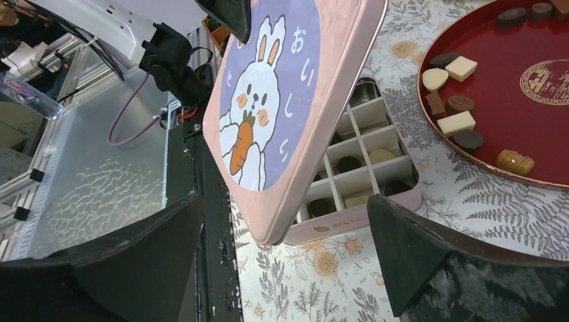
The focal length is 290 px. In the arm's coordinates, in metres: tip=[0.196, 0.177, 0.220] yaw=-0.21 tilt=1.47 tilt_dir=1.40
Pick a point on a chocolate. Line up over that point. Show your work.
Chocolate: at (510, 18)
Spot straight below the gripper: (362, 282)
Gap right in the picture ≈ 0.252 m
Gap up in the picture ≈ 0.313 m
Picture right, in the arm's axes = (cos(yaw), sin(yaw)) = (cos(-0.21), sin(-0.21)) = (0.978, -0.208)
Picture up, in the arm's axes = (-sin(yaw), cos(yaw)) = (0.208, 0.978)
Move = gap right · picture right + gap up · picture up = 0.252 · (0.978, -0.208) + 0.313 · (0.208, 0.978) = (0.312, 0.254) m
Target = tip + move = (0.196, 0.177) + (0.312, 0.254) = (0.508, 0.431) m
Distance to move = √(0.312² + 0.254²) = 0.402 m
Lined up to begin with (within 0.02 m)? 0.402 ≥ 0.02, so no
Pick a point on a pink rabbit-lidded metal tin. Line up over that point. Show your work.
Pink rabbit-lidded metal tin: at (289, 73)
Spot straight below the gripper: (362, 282)
Gap right in the picture ≈ 0.008 m, ignoring height (the point only appears left of the landing spot because of the viewpoint)
Gap up in the picture ≈ 0.083 m
Picture right, in the arm's axes = (cos(yaw), sin(yaw)) = (cos(-0.21), sin(-0.21)) = (0.978, -0.208)
Picture up, in the arm's axes = (-sin(yaw), cos(yaw)) = (0.208, 0.978)
Move = gap right · picture right + gap up · picture up = 0.008 · (0.978, -0.208) + 0.083 · (0.208, 0.978) = (0.025, 0.080) m
Target = tip + move = (0.196, 0.177) + (0.025, 0.080) = (0.221, 0.257) m
Distance to move = √(0.025² + 0.080²) = 0.084 m
Lined up to begin with (within 0.02 m)? 0.084 ≥ 0.02, so no
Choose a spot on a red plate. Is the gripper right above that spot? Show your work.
Red plate: at (522, 113)
Spot straight below the gripper: (362, 282)
Gap right in the picture ≈ 0.211 m
Gap up in the picture ≈ 0.166 m
Picture right, in the arm's axes = (cos(yaw), sin(yaw)) = (cos(-0.21), sin(-0.21)) = (0.978, -0.208)
Picture up, in the arm's axes = (-sin(yaw), cos(yaw)) = (0.208, 0.978)
Move = gap right · picture right + gap up · picture up = 0.211 · (0.978, -0.208) + 0.166 · (0.208, 0.978) = (0.241, 0.118) m
Target = tip + move = (0.196, 0.177) + (0.241, 0.118) = (0.437, 0.295) m
Distance to move = √(0.241² + 0.118²) = 0.268 m
Lined up (within 0.02 m)? 0.268 ≥ 0.02, so no
